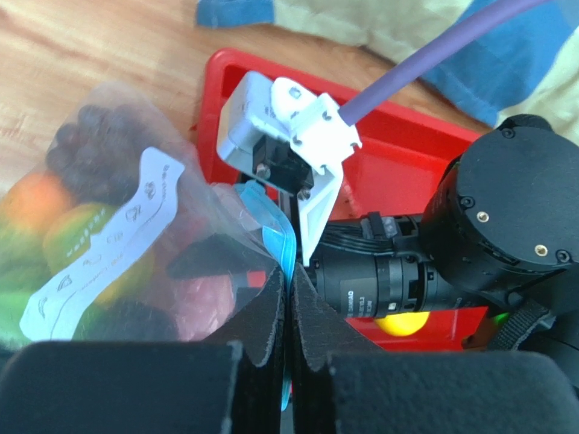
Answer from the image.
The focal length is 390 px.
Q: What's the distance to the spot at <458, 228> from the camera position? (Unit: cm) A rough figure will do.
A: The spot at <458, 228> sits about 16 centimeters away.
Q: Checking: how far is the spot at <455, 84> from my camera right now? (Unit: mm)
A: Its depth is about 481 millimeters.
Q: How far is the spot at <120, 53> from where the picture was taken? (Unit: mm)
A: About 357 millimeters.
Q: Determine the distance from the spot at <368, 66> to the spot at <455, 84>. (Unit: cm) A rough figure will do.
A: About 11 centimeters, straight-line.
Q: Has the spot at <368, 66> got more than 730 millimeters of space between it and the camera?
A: No.
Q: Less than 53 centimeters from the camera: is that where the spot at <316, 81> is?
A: Yes.
